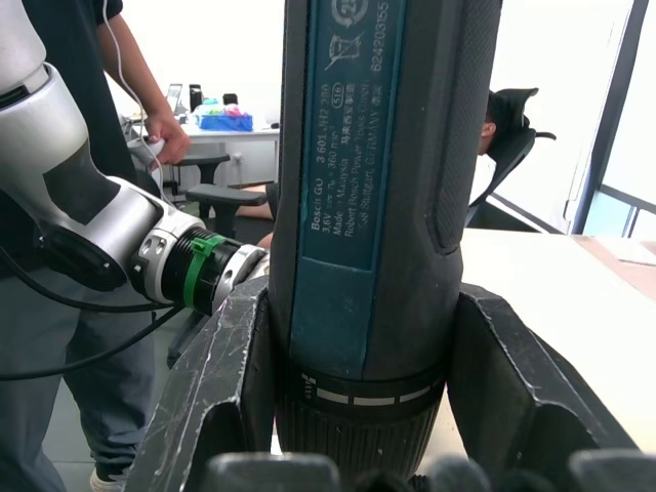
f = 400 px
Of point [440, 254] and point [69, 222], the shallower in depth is point [440, 254].
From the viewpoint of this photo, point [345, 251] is 2.5 inches away.
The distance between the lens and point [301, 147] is 2.5 inches.
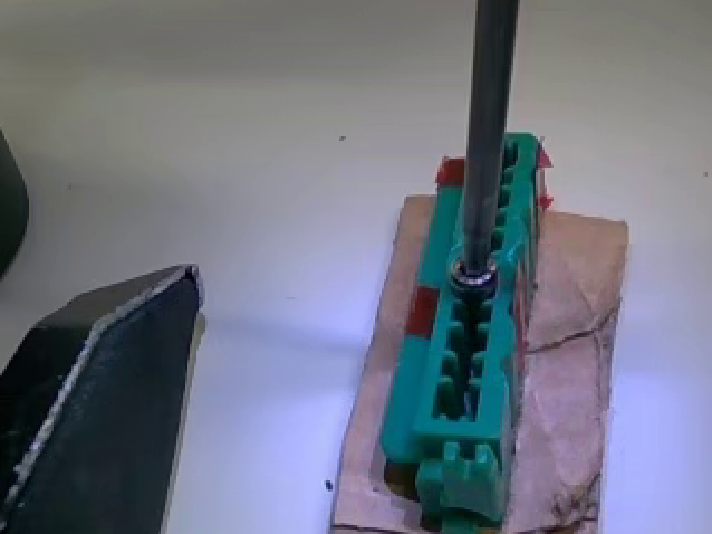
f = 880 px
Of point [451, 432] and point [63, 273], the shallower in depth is point [451, 432].
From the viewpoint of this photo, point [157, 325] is 3.5 inches away.
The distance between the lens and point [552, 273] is 4.3 inches.
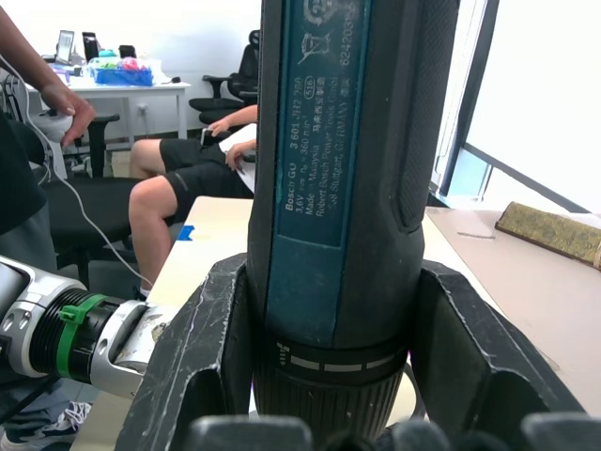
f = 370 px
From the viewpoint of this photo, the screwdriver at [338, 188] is 2.4 inches away.
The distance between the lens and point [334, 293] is 2.7 inches.
